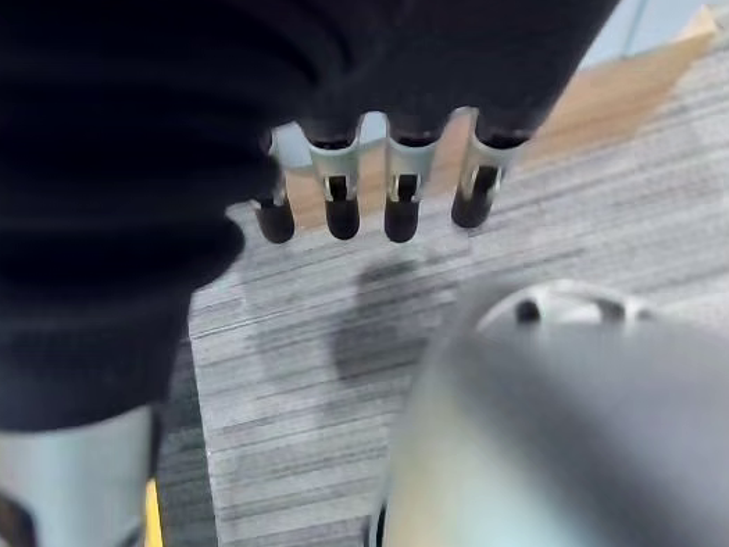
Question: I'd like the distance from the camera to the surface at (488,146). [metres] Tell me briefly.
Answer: It's roughly 0.137 m from the lens.

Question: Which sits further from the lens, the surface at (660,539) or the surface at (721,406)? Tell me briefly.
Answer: I think the surface at (721,406).

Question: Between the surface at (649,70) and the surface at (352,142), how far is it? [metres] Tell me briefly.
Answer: approx 0.534 m

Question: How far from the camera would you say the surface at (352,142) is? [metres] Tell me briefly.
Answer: About 0.132 m.

